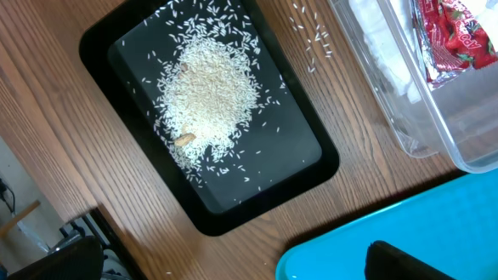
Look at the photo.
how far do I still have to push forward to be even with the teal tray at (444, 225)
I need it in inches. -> For the fingertips to be even with the teal tray at (444, 225), the arm must advance 8.0 in.
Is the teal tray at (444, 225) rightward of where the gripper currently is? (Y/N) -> Y
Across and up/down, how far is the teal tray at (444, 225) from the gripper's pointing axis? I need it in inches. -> The sideways and vertical offset from the gripper's axis to the teal tray at (444, 225) is 10.6 in right and 6.5 in down.
